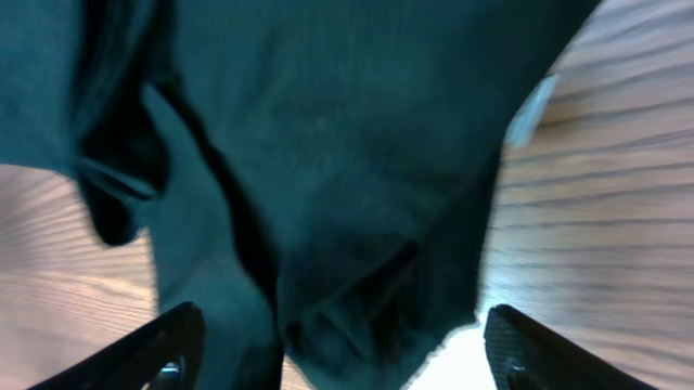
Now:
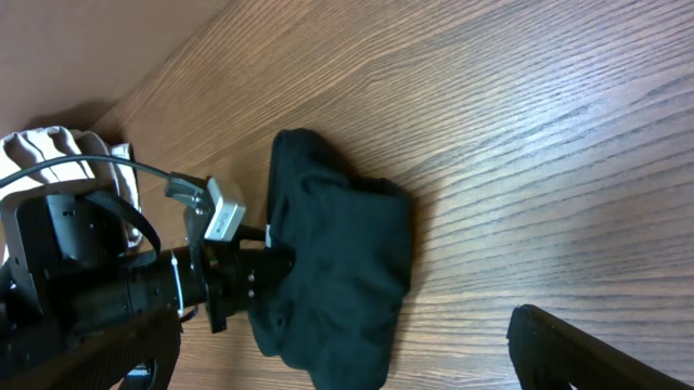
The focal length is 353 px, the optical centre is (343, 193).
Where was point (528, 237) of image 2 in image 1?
[612, 243]
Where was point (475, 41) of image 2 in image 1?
out of view
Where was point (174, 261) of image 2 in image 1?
moved
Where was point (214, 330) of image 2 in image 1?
moved
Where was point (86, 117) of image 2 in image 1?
out of view
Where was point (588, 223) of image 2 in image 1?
out of view
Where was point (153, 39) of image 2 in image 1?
out of view
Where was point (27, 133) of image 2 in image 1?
out of view
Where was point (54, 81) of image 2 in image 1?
out of view
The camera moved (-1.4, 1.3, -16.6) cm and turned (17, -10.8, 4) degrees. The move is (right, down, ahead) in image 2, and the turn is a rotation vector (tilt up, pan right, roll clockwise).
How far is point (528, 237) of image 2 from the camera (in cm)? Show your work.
Match in image 1: (612, 243)
Lens distortion: small
Without the rotation = (612, 243) rotated by (-17, 10.8, -4) degrees = (781, 353)
Disparity in x = 781 − 528 = 253 px
Pixels from centre = 781 − 343 = 438 px
Depth = (focal length × move right − pixels from centre × move ahead) / disparity = (353 × (-1.4) − 438 × (-16.6)) / 253 = (-494.2 − (-7270.8)) / 253 = 6776.6 / 253 = 26.8 cm
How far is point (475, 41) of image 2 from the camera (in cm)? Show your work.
Match in image 1: out of view, so can't triangulate
Depth ≈ 27.7 cm
